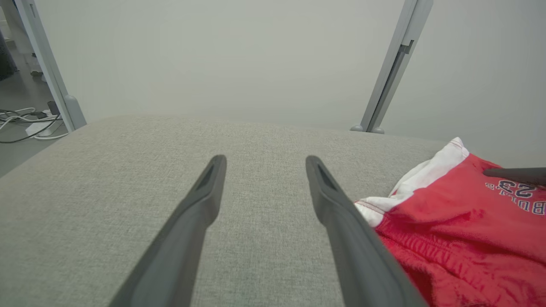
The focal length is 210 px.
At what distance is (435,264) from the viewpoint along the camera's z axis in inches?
5.57

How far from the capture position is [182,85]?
0.653 meters

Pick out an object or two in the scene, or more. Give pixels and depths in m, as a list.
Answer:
- garment (460,230): 0.149 m

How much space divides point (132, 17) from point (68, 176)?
1.739ft

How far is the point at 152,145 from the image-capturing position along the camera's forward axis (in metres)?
0.291

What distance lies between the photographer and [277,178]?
24.5 cm

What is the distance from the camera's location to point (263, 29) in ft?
1.811

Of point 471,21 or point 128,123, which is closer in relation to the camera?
point 128,123

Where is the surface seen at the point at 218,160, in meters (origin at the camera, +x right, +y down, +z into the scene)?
(-0.025, 0.006, 0.095)

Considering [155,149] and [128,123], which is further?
[128,123]

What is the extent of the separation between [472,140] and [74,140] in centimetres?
103.7

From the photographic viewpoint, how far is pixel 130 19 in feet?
1.831

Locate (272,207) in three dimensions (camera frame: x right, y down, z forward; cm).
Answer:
(0.0, 6.0, 20.7)

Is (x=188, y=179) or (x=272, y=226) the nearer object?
(x=272, y=226)

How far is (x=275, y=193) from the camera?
0.734 feet

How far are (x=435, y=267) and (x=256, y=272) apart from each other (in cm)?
12.5

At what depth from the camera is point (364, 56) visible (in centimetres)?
57.1

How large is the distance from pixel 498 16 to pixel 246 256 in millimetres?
792
